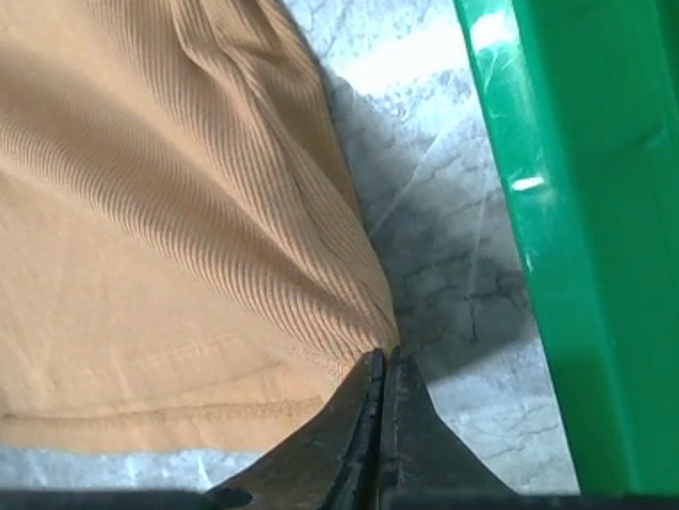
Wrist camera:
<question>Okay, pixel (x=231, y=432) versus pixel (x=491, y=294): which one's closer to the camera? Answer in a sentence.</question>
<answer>That would be pixel (x=491, y=294).</answer>
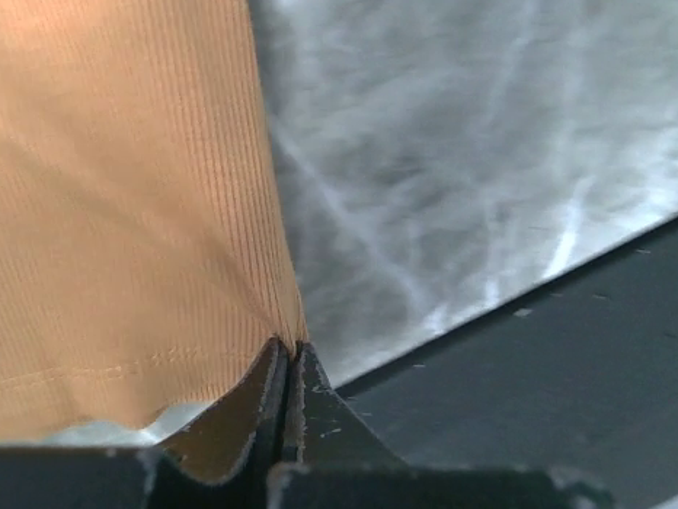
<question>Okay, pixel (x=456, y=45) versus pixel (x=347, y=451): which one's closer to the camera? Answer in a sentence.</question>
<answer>That would be pixel (x=347, y=451).</answer>
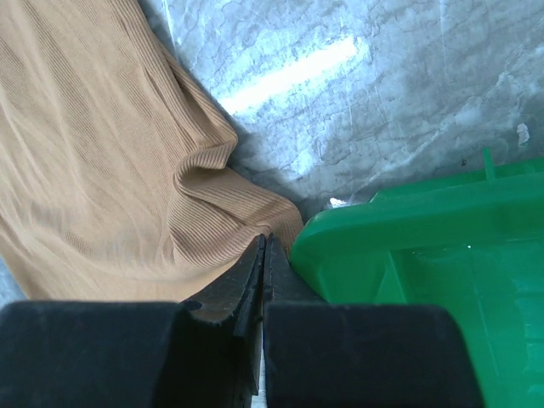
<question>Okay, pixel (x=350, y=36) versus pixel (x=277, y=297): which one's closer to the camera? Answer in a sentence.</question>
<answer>That would be pixel (x=277, y=297).</answer>
